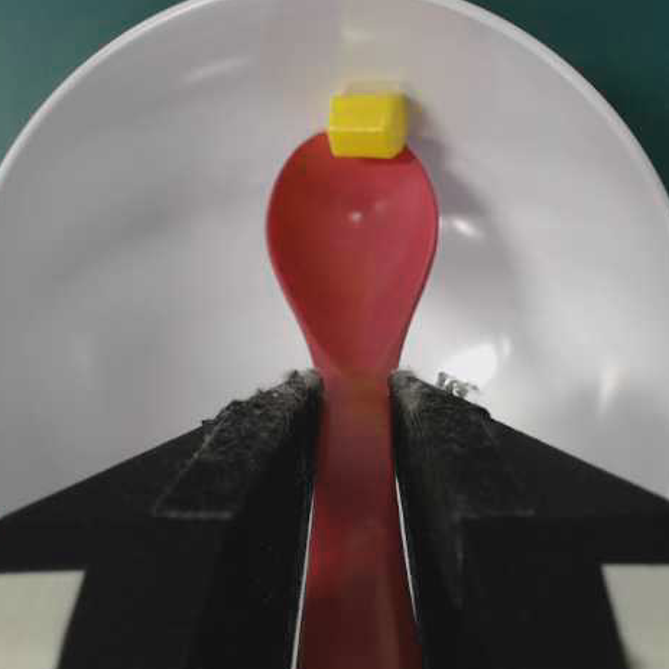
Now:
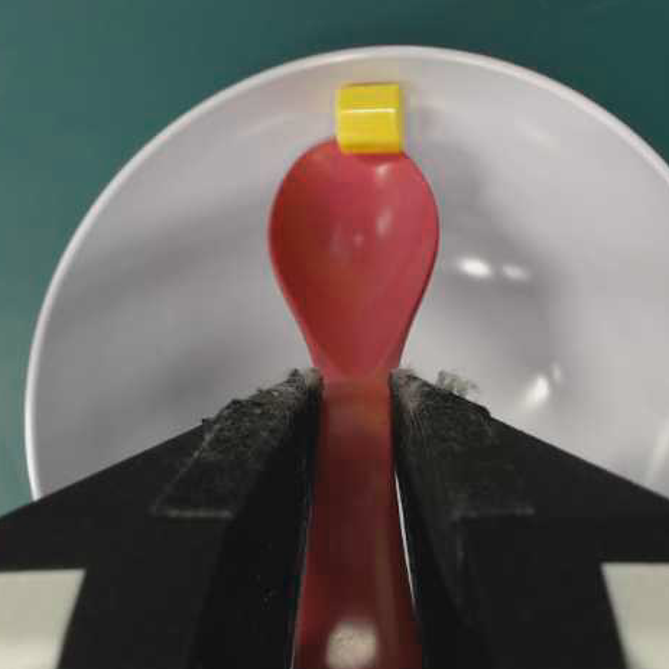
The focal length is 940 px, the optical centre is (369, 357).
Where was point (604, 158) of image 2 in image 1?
[548, 94]
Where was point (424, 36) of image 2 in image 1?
out of view
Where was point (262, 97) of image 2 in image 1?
[174, 33]
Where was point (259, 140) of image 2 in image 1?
[176, 75]
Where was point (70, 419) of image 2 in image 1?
[10, 388]
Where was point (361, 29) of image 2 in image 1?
out of view
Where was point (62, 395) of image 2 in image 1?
out of view
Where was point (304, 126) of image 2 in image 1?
[224, 56]
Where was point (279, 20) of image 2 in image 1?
out of view
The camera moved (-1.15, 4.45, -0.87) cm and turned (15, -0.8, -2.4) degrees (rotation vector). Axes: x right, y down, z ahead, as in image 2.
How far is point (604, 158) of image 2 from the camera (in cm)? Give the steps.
Match in image 1: (548, 94)
Lens distortion: small
With the camera's turn undone = (548, 94) rotated by (-15, 0.8, 2.4) degrees = (560, 354)
Shift in y = 354 - 158 = 196 px
Pixels from centre = 354 - 357 = -3 px
Depth = (focal length * move down - pixels from centre * move ahead) / shift = (940 * 4.45 - (-3) * (-0.87)) / 196 = (4183 - 2.61) / 196 = 4180.39 / 196 = 21.3 cm
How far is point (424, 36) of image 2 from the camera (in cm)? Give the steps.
Match in image 1: out of view, so can't triangulate
Estimated depth ~ 29.2 cm
